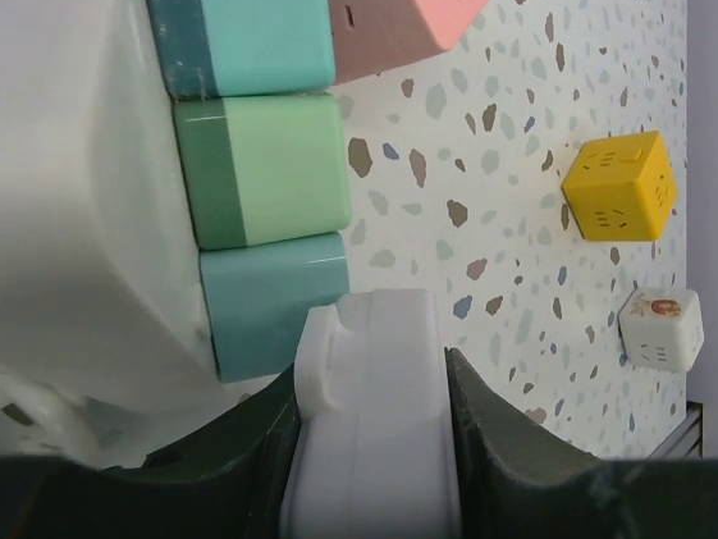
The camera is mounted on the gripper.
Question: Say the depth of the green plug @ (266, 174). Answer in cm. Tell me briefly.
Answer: The green plug @ (266, 174) sits 13.6 cm from the camera.

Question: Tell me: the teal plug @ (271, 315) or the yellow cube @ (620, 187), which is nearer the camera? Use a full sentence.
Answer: Between the teal plug @ (271, 315) and the yellow cube @ (620, 187), the one that comes first in depth is the teal plug.

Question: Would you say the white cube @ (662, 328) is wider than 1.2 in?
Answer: yes

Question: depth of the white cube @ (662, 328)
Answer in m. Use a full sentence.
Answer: The camera sees the white cube @ (662, 328) at a depth of 0.434 m.

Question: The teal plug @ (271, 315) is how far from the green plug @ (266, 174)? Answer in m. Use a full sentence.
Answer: The vector from the green plug @ (266, 174) to the teal plug @ (271, 315) has a length of 0.040 m.

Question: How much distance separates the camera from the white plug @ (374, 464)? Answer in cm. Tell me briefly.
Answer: The depth of the white plug @ (374, 464) is 8.4 cm.

